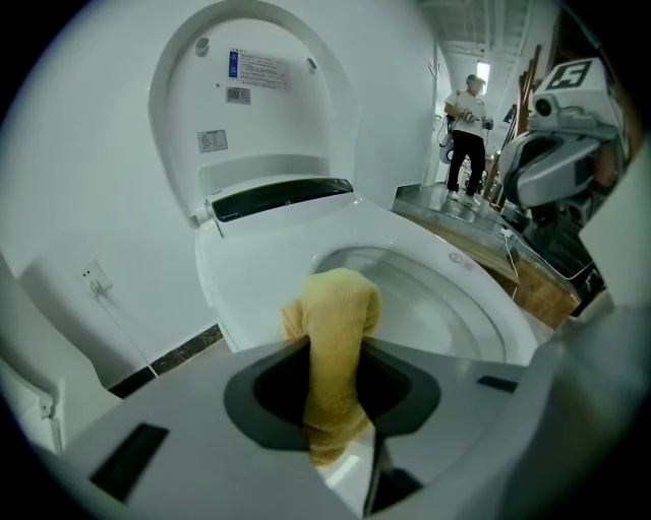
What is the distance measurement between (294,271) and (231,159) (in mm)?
230

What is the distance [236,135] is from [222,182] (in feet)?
0.292

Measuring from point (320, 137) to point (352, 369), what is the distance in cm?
44.4

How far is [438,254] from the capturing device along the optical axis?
0.239m

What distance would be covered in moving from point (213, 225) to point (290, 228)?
0.373 ft

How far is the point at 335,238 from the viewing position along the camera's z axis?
0.263 metres

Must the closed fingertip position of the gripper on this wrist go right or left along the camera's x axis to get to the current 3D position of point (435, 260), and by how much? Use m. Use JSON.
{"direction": "right", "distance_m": 0.184}

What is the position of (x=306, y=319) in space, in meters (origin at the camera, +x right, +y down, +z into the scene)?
(-0.013, 0.038, 0.096)

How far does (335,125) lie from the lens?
32.1 centimetres

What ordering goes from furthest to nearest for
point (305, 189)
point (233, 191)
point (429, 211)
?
1. point (429, 211)
2. point (305, 189)
3. point (233, 191)

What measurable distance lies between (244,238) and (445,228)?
1243mm

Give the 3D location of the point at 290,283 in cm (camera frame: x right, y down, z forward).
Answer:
(-4.0, 2.6, 16.9)

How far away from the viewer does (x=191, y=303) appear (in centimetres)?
38.0

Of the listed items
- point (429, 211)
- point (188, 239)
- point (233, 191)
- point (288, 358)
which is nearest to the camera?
point (288, 358)

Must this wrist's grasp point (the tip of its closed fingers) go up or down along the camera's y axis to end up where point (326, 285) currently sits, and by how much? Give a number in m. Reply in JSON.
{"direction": "up", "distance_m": 0.037}

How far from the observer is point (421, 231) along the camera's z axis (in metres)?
0.287

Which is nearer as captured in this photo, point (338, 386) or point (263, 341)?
point (338, 386)

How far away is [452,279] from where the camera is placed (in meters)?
0.215

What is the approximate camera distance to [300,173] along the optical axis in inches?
13.20

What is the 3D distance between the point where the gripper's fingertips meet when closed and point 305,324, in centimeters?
2.8

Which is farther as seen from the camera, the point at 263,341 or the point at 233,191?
the point at 233,191

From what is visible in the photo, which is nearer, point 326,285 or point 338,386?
point 338,386

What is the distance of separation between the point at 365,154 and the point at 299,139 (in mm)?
568

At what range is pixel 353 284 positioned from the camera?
10.0 cm

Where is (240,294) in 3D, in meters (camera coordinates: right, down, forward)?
(-0.084, 0.033, 0.138)

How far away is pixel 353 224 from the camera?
0.292m

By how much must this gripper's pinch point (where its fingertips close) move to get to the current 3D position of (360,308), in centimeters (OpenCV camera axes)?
(1.4, -2.3, -1.6)
